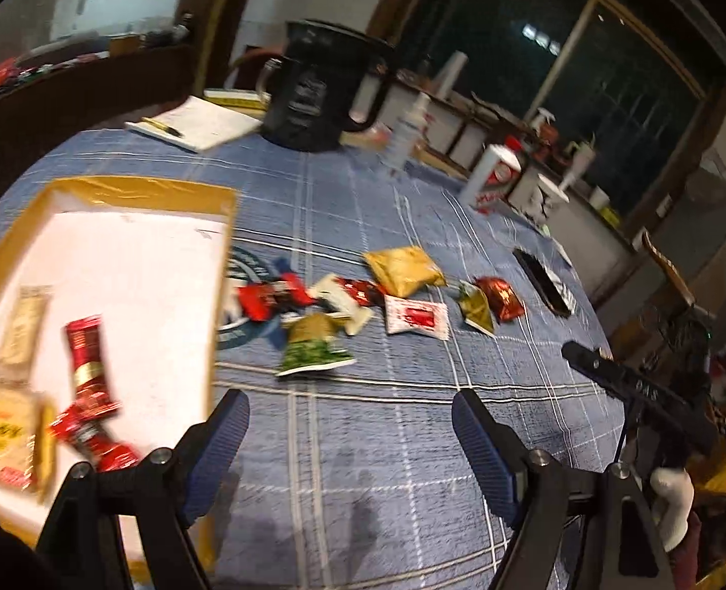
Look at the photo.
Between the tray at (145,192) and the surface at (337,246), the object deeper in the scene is the surface at (337,246).
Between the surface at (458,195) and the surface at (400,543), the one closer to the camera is the surface at (400,543).
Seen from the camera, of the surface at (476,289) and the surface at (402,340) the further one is the surface at (476,289).
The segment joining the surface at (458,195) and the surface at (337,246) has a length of 15.3 in.
